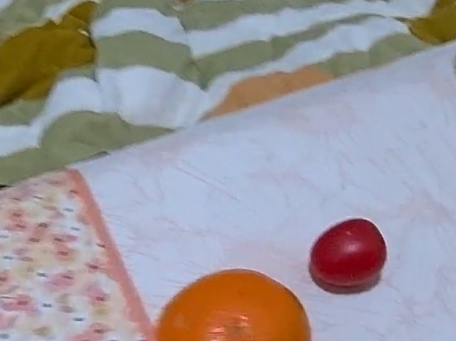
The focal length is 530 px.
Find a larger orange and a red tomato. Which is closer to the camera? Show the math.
Larger orange: pixel (234, 335), depth ≈ 17.4 cm
Red tomato: pixel (348, 255), depth ≈ 22.1 cm
Compare the depths: 17.4 < 22.1
Closer to the camera: larger orange
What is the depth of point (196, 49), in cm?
68.0
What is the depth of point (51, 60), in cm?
60.7
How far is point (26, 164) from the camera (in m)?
0.511
